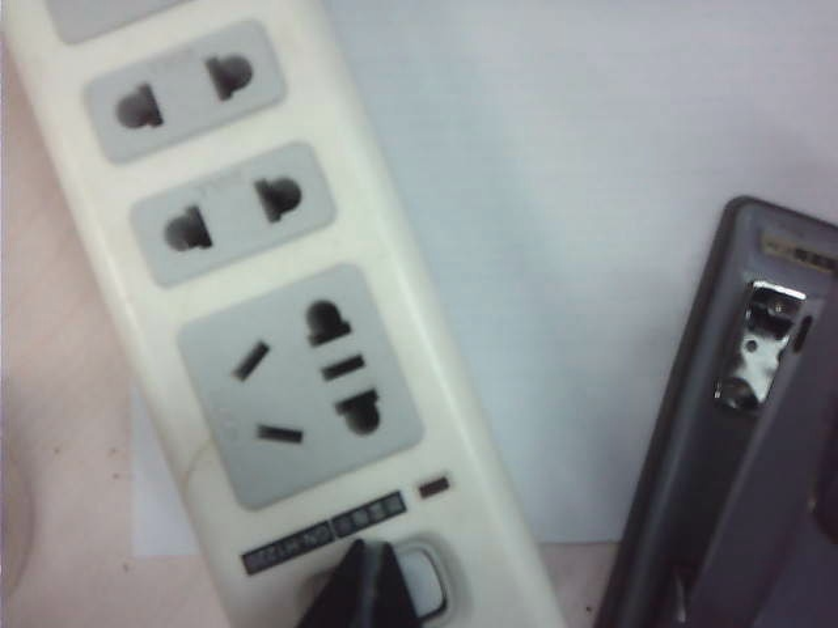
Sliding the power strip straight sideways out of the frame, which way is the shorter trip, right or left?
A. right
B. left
B
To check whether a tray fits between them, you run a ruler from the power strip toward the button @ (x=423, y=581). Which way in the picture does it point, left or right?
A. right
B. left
A
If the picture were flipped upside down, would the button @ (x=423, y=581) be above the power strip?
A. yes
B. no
A
